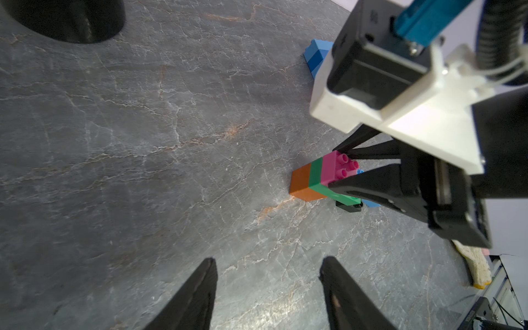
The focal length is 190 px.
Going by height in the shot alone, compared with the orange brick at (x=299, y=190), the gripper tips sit lower.
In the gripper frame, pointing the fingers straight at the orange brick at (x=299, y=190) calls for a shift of 4.1 centimetres right and 4.3 centimetres down.
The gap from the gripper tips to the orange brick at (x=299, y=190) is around 13.9 centimetres.
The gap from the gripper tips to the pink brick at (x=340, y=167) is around 12.6 centimetres.
